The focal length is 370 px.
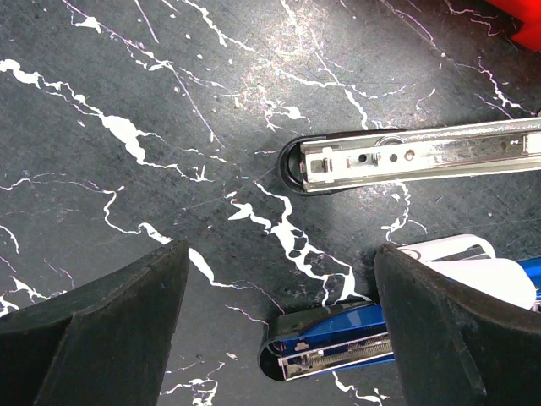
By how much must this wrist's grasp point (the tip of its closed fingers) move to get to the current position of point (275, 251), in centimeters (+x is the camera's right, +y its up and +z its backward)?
(-0.1, -0.7, -4.9)

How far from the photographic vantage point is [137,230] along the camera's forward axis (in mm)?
195

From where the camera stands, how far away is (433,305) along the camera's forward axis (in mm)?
89

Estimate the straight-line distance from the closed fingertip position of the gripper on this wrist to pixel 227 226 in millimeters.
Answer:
53

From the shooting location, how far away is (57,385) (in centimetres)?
6.7

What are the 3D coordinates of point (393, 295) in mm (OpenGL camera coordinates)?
(42, -32, -123)

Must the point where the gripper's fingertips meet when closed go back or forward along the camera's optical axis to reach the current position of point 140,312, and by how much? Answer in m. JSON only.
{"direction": "back", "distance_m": 0.046}

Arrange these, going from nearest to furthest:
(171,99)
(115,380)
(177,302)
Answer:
1. (115,380)
2. (177,302)
3. (171,99)

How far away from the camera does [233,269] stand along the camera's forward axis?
0.655ft

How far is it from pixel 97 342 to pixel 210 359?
0.14 meters

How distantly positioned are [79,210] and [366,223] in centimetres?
15.1

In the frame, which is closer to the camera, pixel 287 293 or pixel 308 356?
pixel 308 356

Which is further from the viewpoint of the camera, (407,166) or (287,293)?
(287,293)

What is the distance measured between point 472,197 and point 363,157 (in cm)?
7.7

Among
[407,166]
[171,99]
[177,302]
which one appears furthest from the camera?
[171,99]

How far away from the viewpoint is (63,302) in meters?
0.09

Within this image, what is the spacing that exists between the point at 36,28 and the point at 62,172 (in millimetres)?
69

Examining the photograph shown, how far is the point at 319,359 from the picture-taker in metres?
0.18

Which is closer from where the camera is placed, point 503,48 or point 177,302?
point 177,302

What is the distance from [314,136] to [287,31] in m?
0.05

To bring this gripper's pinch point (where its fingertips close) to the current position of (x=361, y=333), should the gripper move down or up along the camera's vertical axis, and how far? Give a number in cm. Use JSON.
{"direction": "down", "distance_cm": 4.6}

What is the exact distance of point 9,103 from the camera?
0.18m

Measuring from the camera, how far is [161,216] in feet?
0.64

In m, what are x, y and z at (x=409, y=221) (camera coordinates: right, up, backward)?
(0.075, -0.010, -0.195)

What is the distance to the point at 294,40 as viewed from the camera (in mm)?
177

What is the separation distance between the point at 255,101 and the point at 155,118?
50 mm

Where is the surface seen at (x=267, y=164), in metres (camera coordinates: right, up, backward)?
(-0.001, 0.020, -0.189)
